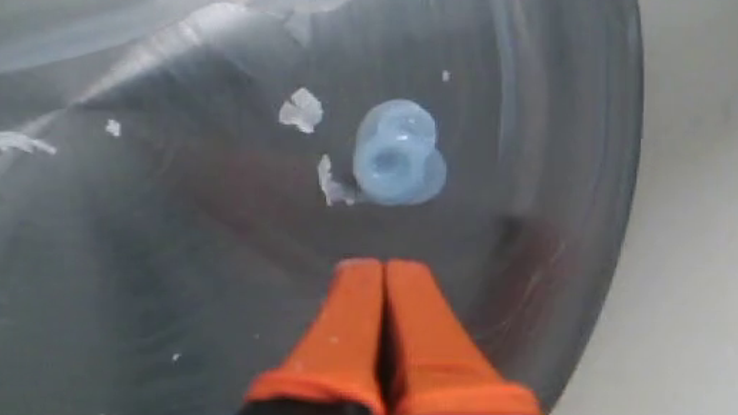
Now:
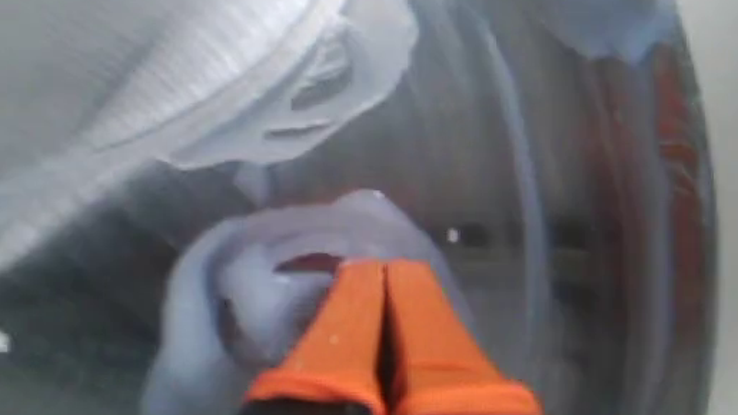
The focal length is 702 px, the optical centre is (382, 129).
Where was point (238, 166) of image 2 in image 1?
[290, 14]
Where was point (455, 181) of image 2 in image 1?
[451, 38]
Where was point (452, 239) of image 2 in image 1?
[445, 79]
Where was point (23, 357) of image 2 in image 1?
[138, 142]
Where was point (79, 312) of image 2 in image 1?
[177, 113]
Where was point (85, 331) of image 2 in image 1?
[181, 127]
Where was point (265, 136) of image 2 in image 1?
out of view
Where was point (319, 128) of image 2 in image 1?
out of view
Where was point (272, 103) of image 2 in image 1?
out of view
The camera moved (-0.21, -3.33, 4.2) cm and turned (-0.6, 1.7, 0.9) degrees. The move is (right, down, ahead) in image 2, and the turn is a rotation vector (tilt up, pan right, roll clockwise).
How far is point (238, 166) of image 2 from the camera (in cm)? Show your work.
Same point in image 1: (290, 14)
Lens distortion: small
Without the rotation = (290, 14) rotated by (0.6, -1.7, -0.9) degrees = (267, 8)
Shift in y = 8 − 166 = -158 px
Pixels from centre = 8 − 129 = -121 px
Depth = (focal length × move down − pixels from centre × move ahead) ÷ shift = (702 × (-3.33) − (-121) × 4.2) ÷ (-158) = (-2337.66 − (-508.2)) ÷ (-158) = -1829.46 ÷ (-158) = 11.6 cm
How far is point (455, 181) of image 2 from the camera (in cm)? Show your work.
Same point in image 1: (451, 38)
Lens distortion: small
Without the rotation = (451, 38) rotated by (0.6, -1.7, -0.9) degrees = (429, 30)
Shift in y = 30 − 181 = -151 px
Pixels from centre = 30 − 129 = -99 px
Depth = (focal length × move down − pixels from centre × move ahead) ÷ shift = (702 × (-3.33) − (-99) × 4.2) ÷ (-151) = (-2337.66 − (-415.8)) ÷ (-151) = -1921.86 ÷ (-151) = 12.7 cm
